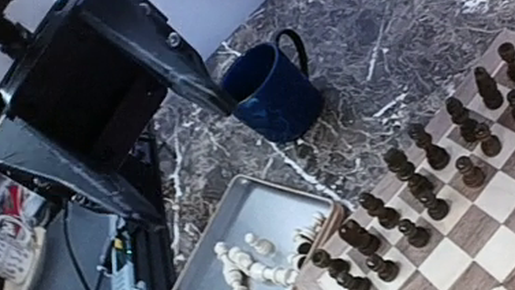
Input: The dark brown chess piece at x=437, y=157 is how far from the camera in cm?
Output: 34
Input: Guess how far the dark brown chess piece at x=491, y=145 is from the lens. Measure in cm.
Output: 31
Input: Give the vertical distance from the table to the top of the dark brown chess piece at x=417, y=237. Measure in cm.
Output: 4
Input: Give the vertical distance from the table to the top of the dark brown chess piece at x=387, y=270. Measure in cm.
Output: 5
